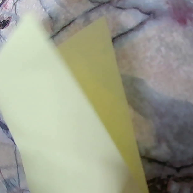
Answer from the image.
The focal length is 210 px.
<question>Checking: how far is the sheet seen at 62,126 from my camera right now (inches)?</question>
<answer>4.5</answer>
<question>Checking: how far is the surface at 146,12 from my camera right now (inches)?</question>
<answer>3.2</answer>
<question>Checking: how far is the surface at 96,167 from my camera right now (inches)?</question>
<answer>3.9</answer>
